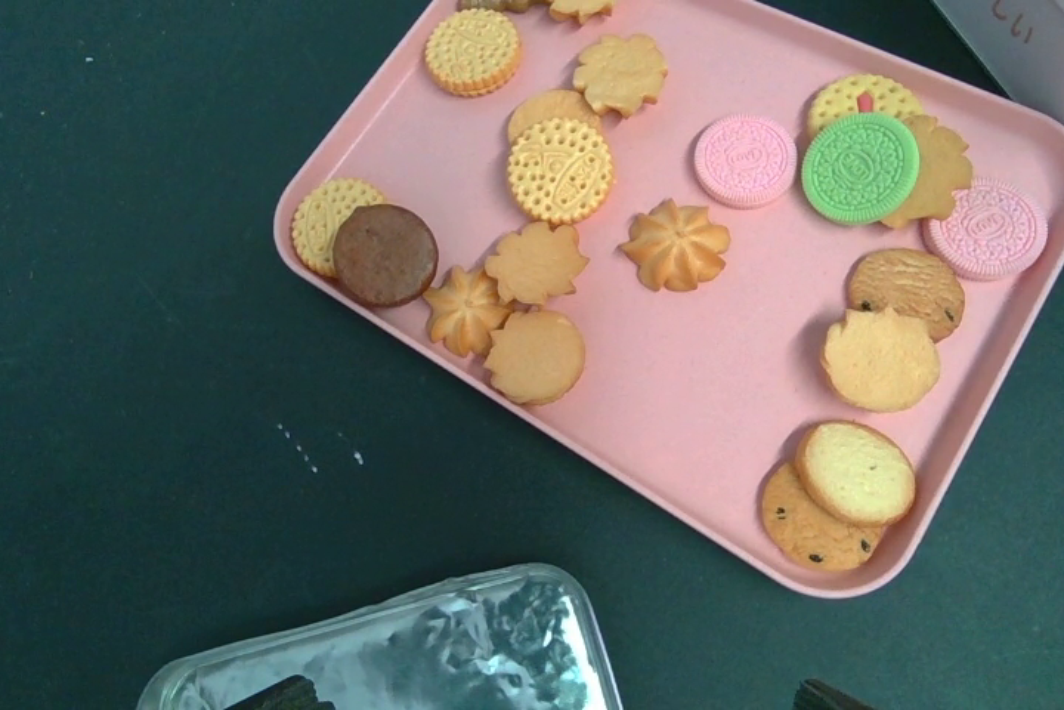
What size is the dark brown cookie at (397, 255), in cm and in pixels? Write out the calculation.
Actual size ≈ 4.4 cm
Edge pixels: (333, 255), (438, 255)
Size in the image = 438 - 333 = 105 px
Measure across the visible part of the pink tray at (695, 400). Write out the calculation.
Actual size ≈ 30.5 cm
Edge pixels: (378, 72), (995, 392)
Size in the image = √((995 - 378)² + (392 - 72)²) = 695 px
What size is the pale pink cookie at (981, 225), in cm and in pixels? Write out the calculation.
Actual size ≈ 3.7 cm
Edge pixels: (956, 200), (1024, 268)
Size in the image = √((1024 - 956)² + (268 - 200)²) = 96 px
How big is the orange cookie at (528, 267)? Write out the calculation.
Actual size ≈ 3.7 cm
Edge pixels: (497, 280), (578, 248)
Size in the image = √((578 - 497)² + (280 - 248)²) = 87 px
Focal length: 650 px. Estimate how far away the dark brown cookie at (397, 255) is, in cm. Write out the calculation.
Distance from the camera = focal length · actual size / size in the image = 650 · 4.4 / 105 = 27.2 cm
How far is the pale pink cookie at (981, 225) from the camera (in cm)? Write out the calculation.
Distance from the camera = focal length · actual size / size in the image = 650 · 3.7 / 96 = 25.1 cm
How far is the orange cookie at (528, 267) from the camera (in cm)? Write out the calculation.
Distance from the camera = focal length · actual size / size in the image = 650 · 3.7 / 87 = 27.6 cm
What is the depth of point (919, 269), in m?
0.254
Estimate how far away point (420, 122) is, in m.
0.315
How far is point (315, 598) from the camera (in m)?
0.262
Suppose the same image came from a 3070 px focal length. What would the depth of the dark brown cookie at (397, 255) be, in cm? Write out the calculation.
Distance from the camera = focal length · actual size / size in the image = 3070 · 4.4 / 105 = 128.6 cm
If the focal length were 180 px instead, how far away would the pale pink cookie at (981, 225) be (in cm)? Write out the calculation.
Distance from the camera = focal length · actual size / size in the image = 180 · 3.7 / 96 = 6.9 cm
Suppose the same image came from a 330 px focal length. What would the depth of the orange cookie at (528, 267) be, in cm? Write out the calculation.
Distance from the camera = focal length · actual size / size in the image = 330 · 3.7 / 87 = 14.0 cm
